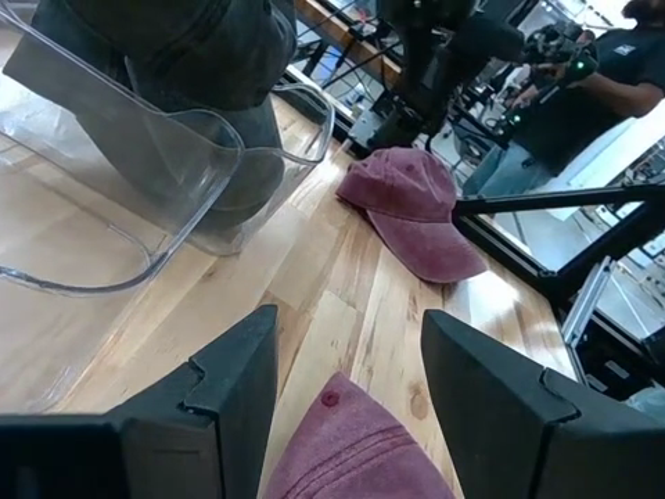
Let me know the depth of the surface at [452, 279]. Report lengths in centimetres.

52.3

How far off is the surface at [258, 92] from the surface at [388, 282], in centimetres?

24.1

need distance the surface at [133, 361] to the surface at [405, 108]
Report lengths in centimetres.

53.4

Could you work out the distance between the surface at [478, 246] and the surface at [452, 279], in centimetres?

23.1

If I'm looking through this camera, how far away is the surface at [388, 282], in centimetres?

47.1

